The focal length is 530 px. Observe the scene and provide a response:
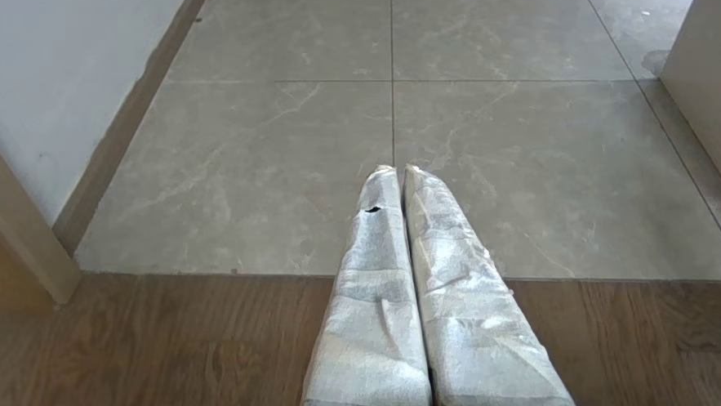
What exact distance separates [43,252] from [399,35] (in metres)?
1.08

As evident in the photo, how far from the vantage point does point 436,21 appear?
5.184 ft

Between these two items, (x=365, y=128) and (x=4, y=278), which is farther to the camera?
(x=365, y=128)

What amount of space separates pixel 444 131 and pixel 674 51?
0.59m

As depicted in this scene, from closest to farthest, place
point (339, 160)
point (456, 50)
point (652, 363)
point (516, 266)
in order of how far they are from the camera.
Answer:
point (652, 363), point (516, 266), point (339, 160), point (456, 50)

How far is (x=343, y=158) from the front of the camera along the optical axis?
1.15 metres

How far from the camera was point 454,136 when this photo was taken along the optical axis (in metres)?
1.20

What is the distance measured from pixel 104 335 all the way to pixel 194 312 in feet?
0.48

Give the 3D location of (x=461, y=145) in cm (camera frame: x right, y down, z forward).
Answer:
(22.2, -12.5, 117.7)

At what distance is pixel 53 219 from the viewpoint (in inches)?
36.67

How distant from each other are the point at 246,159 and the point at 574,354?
0.75 meters

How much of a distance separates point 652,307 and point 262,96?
0.96m

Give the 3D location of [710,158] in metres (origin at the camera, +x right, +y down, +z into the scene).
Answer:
(0.735, -0.093, 1.125)

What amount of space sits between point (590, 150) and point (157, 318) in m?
0.93

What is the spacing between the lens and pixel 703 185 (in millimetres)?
1073

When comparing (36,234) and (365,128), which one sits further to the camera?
(365,128)

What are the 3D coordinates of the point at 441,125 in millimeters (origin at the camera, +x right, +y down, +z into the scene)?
(185, -178, 1231)

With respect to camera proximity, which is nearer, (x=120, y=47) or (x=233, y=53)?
(x=120, y=47)

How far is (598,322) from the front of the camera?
0.86 m

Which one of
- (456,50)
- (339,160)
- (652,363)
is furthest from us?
(456,50)

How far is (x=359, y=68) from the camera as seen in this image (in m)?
1.41

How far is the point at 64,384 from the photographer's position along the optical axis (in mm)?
800

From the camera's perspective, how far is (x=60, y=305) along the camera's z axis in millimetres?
891
